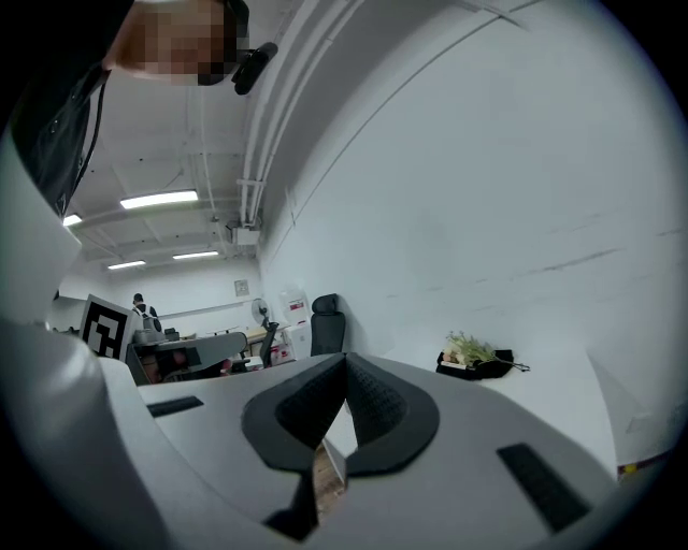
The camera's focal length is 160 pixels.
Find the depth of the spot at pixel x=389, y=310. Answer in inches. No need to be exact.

36in

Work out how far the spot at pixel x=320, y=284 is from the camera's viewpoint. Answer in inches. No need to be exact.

63in

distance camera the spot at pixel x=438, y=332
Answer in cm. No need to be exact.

68cm

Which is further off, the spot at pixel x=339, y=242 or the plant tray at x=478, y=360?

the spot at pixel x=339, y=242

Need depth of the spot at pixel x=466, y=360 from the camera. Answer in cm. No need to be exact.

47cm

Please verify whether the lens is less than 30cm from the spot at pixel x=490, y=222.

no

